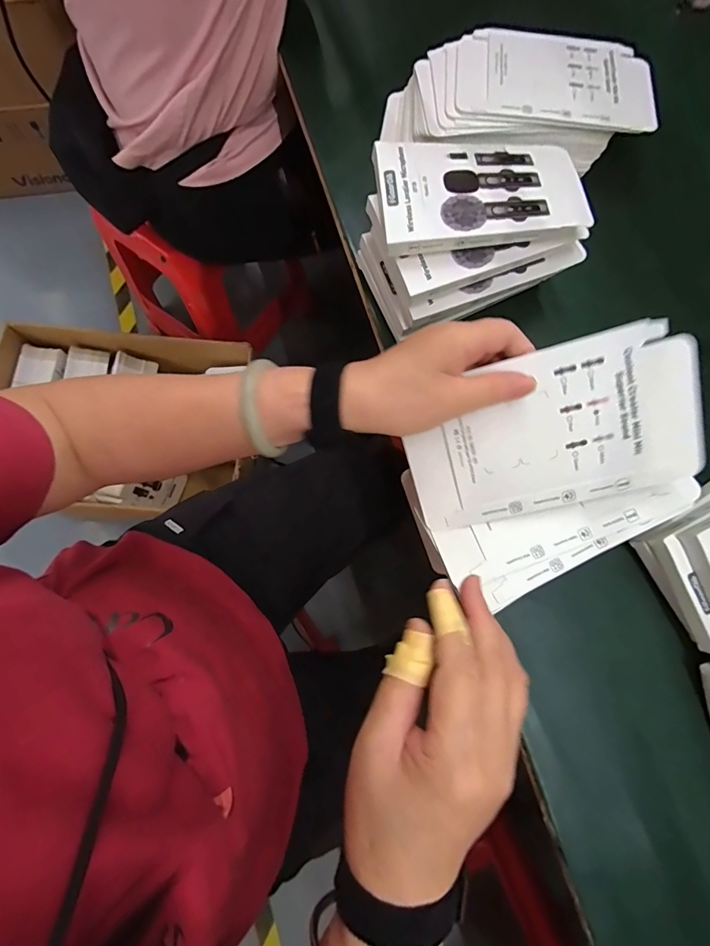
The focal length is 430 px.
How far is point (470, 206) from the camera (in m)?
0.343
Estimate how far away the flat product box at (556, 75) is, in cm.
42.5
